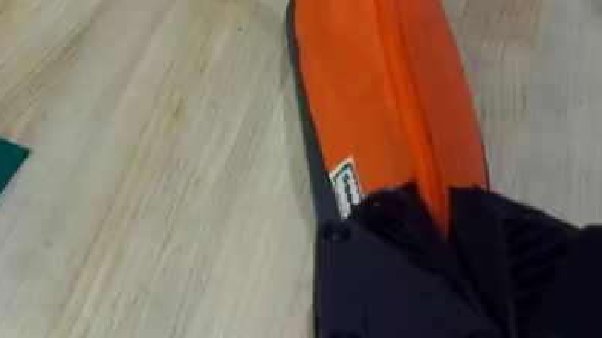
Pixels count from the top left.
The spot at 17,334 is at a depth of 27 centimetres.
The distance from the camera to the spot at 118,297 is 28 centimetres.
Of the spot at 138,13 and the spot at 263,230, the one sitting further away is the spot at 138,13.
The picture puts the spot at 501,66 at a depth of 33 centimetres.
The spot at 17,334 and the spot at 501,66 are 30 centimetres apart.
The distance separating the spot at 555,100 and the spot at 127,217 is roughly 25 centimetres.
